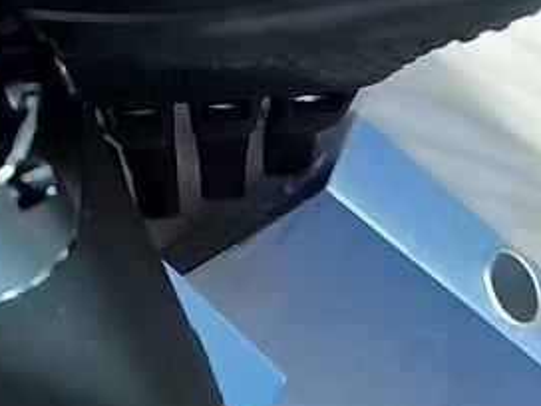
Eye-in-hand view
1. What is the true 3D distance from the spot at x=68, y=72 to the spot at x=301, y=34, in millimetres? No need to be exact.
26 millimetres
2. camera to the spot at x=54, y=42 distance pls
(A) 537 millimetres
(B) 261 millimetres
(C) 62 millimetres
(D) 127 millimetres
C
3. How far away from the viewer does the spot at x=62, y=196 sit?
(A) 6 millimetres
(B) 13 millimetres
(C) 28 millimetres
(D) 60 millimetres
D
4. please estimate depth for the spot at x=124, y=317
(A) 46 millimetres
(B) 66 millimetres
B
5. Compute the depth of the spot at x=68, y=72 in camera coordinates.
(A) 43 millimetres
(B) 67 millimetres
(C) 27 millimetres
B
